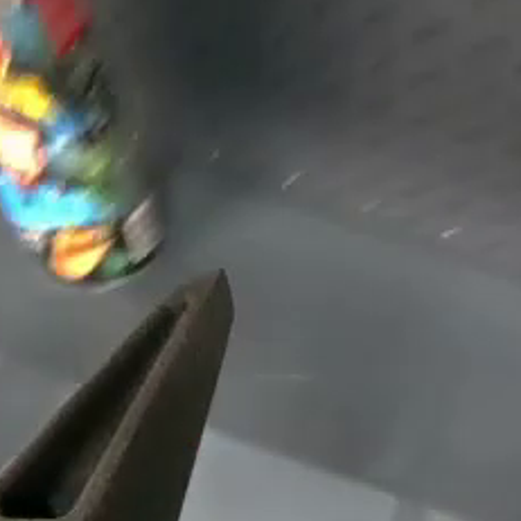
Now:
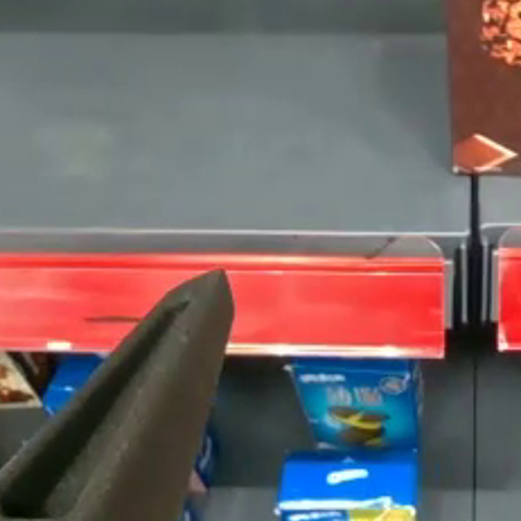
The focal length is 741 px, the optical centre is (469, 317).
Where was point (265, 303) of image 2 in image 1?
out of view
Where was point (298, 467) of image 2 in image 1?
out of view
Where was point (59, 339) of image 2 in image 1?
out of view
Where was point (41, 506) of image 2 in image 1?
on the gripper
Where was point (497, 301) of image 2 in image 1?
out of view
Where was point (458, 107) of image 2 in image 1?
out of view
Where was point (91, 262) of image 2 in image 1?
out of view
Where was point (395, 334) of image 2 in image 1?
out of view
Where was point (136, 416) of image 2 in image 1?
on the gripper
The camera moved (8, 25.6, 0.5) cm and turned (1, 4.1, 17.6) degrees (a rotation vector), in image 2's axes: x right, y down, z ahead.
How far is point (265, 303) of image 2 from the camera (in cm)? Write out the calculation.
Same point in image 1: out of view, so can't triangulate
Depth by eye: about 28.9 cm
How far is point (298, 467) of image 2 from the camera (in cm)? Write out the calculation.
Same point in image 1: out of view, so can't triangulate
Depth by eye: about 50.5 cm
